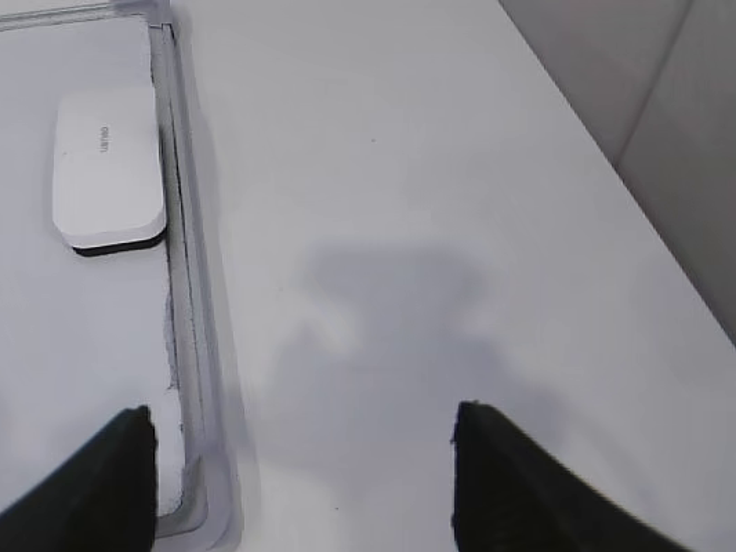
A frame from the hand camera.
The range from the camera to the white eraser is four hundred three millimetres.
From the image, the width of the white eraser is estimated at sixty millimetres.
